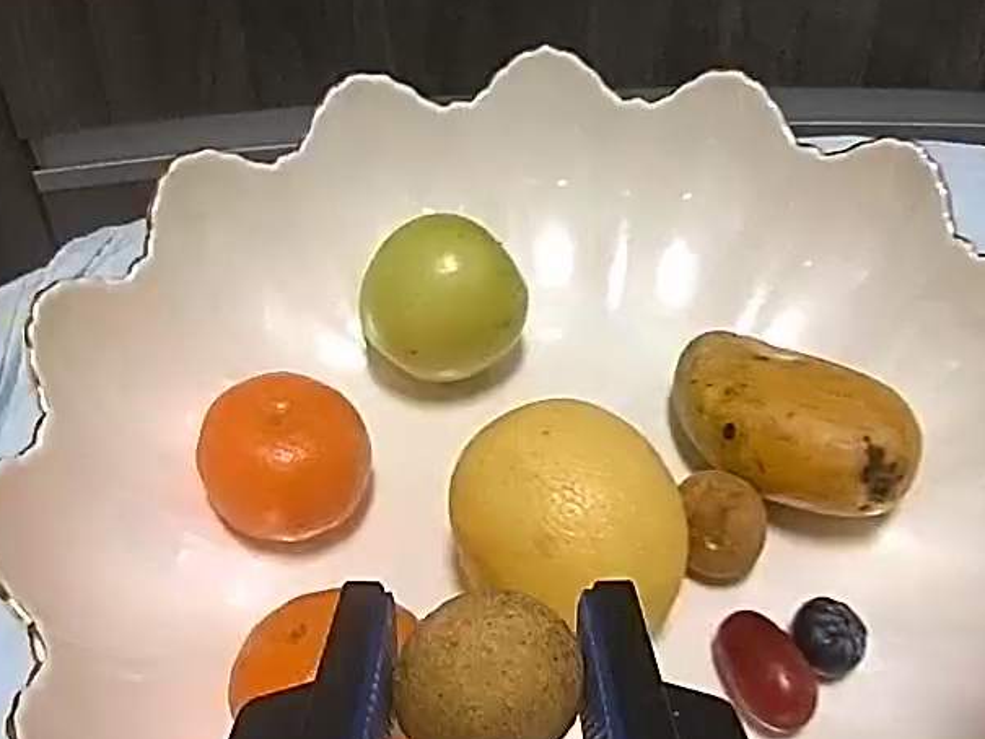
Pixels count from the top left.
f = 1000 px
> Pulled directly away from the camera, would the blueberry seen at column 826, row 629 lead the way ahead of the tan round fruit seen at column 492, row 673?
yes
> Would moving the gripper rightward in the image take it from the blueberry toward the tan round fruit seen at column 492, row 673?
no
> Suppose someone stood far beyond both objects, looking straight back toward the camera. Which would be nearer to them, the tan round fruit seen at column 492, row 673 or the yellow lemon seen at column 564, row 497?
the yellow lemon
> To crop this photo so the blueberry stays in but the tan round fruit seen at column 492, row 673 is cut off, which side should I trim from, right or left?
left
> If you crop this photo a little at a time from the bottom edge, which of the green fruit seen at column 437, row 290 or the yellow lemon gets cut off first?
the yellow lemon
